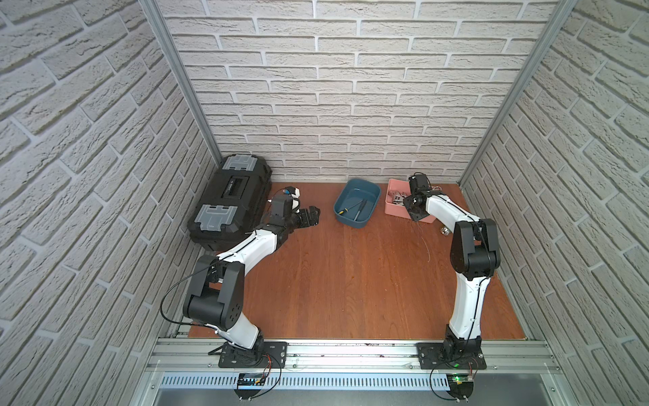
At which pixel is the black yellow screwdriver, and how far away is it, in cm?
(344, 210), 110.2 cm
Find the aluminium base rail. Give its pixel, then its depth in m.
(337, 359), 0.765 m
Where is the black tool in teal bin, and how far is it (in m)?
(360, 202), 1.141 m
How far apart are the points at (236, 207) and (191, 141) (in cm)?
32.6
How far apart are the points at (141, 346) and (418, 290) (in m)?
0.89
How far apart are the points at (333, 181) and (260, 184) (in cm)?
37.1
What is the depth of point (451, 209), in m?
0.67
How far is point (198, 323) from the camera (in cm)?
48.2
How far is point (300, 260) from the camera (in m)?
0.96
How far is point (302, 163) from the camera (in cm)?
118.8
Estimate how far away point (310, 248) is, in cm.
99.4
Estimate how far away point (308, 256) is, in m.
0.97
